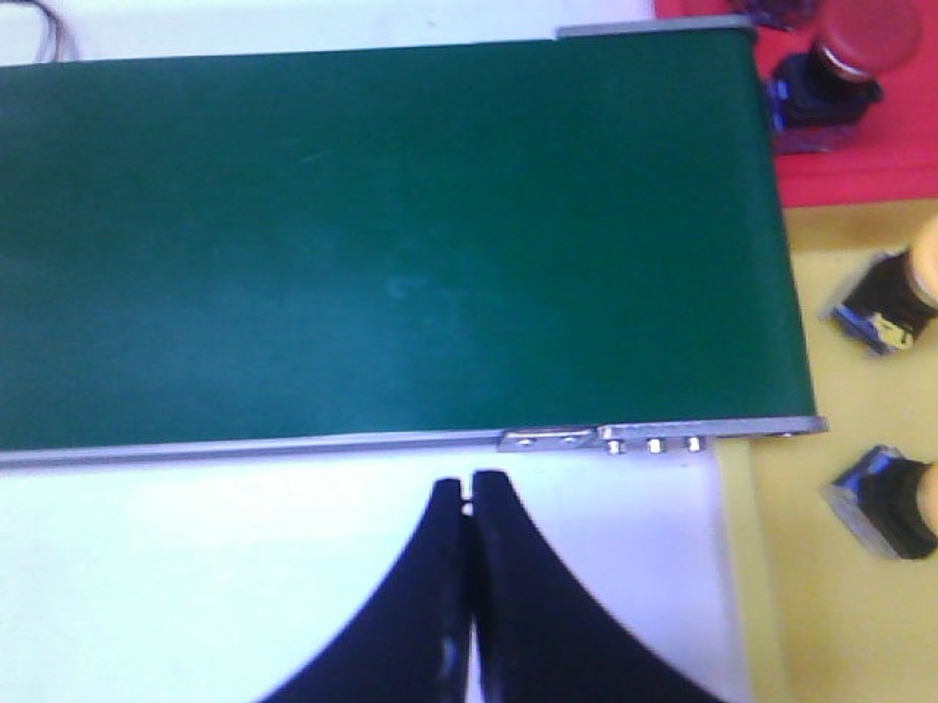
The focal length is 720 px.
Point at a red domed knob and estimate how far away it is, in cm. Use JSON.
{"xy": [871, 37], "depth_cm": 27.1}
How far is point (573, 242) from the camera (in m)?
0.26
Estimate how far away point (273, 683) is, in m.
0.30
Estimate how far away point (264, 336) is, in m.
0.25
